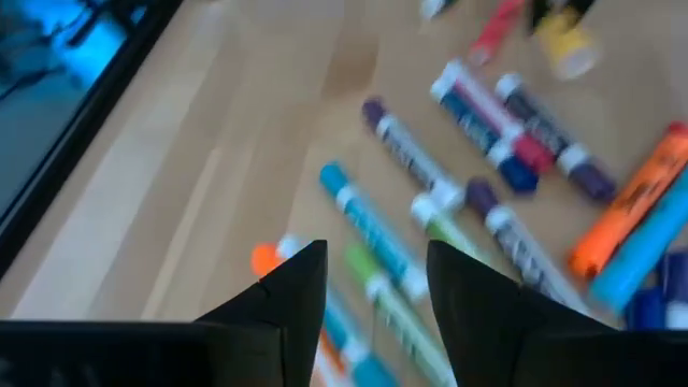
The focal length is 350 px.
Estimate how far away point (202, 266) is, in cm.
26.0
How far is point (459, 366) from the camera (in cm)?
8.2
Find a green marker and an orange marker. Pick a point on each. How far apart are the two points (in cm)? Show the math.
Green marker: pixel (400, 318), depth ~ 20.0 cm
Orange marker: pixel (634, 202), depth ~ 20.8 cm
Difference in the image plane ~ 15.8 cm
Depth difference = 20.8 - 20.0 = 0.8 cm
Total distance = sqrt(difference in the image plane**2 + depth difference**2) = sqrt(15.8**2 + 0.8**2) = 15.8 cm
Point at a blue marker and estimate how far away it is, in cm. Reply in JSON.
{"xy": [617, 283], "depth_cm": 18.9}
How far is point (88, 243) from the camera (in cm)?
29.3
